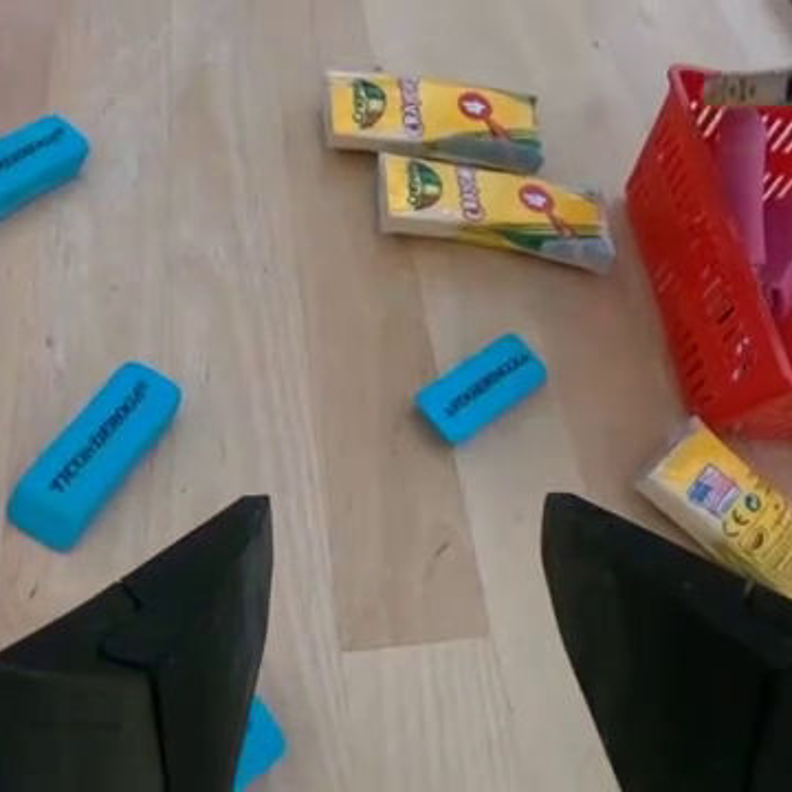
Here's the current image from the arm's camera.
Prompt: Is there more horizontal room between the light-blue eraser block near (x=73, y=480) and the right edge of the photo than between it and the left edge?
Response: yes

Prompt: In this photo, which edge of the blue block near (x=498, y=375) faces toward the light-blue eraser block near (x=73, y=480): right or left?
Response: left

